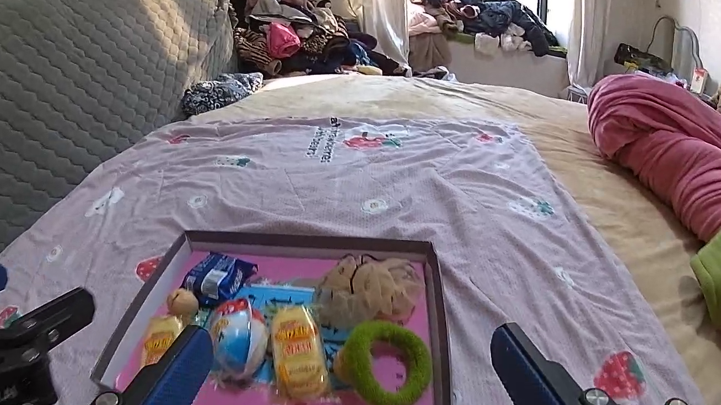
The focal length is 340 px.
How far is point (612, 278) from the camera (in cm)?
33.2
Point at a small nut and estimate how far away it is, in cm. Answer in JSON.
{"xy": [182, 302], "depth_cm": 29.5}
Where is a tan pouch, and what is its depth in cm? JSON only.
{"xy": [371, 285], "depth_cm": 28.3}
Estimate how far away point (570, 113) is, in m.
1.054
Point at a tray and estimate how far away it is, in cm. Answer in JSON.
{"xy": [437, 318], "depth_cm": 29.6}
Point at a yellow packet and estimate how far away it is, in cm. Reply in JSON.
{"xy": [298, 351], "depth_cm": 25.4}
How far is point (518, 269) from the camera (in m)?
0.359
